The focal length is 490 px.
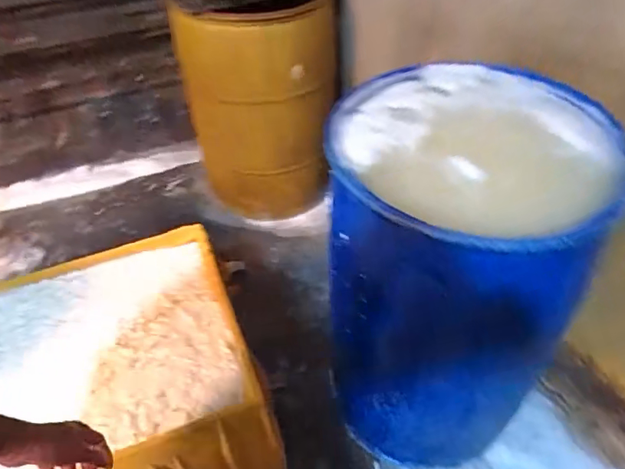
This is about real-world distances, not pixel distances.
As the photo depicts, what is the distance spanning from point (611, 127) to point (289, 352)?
1141mm

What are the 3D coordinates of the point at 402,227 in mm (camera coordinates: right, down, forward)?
(141, -10, 757)

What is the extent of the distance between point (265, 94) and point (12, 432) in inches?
52.52

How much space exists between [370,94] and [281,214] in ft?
3.516

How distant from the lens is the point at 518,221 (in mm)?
924

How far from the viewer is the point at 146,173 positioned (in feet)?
7.971

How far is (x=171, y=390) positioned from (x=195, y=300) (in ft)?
0.742

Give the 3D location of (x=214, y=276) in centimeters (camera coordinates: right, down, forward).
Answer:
(-24.0, 10.3, 119.3)

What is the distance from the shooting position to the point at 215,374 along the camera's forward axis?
40.38 inches

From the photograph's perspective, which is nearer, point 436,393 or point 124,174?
point 436,393

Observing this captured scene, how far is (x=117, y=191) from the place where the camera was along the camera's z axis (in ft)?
7.561

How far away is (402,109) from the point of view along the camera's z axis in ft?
3.252

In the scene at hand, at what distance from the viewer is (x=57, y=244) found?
196.9cm

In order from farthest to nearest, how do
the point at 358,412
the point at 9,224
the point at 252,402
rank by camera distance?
the point at 9,224 → the point at 358,412 → the point at 252,402

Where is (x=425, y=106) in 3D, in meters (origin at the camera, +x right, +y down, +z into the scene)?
(0.232, -0.262, 1.002)

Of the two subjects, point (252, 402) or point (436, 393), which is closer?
point (252, 402)

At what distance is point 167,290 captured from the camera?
1.187 m

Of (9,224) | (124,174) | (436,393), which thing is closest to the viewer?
(436,393)

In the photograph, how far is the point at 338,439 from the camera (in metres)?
1.370

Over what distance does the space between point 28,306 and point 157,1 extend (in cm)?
198.5

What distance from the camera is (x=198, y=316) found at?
112.0cm

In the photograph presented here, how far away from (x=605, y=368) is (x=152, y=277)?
3.789ft

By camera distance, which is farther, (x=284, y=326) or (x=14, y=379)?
(x=284, y=326)
